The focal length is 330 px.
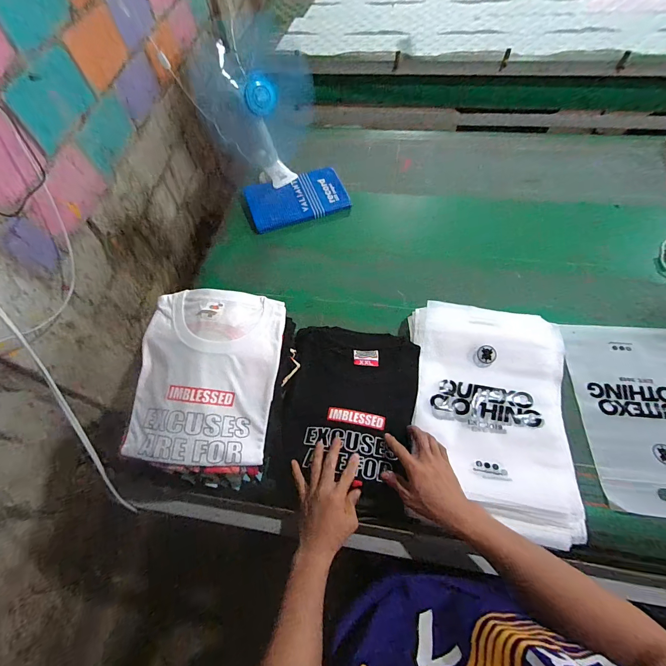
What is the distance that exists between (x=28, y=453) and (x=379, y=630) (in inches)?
49.31

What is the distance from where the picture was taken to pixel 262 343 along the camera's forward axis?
54.5 centimetres

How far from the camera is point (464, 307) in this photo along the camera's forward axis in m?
0.68

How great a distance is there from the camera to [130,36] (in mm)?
1608

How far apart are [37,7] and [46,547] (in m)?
1.91

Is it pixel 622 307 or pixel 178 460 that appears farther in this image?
pixel 622 307

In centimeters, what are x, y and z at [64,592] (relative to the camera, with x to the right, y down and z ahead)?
(-96.4, 93.0, 116.7)

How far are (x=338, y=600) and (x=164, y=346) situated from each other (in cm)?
51.4

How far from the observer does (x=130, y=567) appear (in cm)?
132.7

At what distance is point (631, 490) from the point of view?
552 millimetres

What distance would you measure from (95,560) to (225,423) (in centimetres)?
128.8

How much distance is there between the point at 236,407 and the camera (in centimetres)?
52.4

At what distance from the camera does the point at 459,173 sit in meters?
1.02

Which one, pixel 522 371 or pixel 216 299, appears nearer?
pixel 216 299

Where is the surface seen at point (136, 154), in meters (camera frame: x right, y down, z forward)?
(-0.991, -0.900, 1.641)

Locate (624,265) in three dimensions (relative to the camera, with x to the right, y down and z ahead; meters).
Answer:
(0.700, -0.162, 0.780)

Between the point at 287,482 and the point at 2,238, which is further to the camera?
the point at 2,238

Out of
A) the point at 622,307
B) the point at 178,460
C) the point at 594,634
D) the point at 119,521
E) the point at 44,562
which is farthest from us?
the point at 119,521

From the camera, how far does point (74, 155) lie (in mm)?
1291

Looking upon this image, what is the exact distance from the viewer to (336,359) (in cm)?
65.2

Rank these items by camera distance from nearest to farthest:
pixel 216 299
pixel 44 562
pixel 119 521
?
1. pixel 216 299
2. pixel 44 562
3. pixel 119 521

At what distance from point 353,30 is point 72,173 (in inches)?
63.25

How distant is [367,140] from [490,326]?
86.1cm
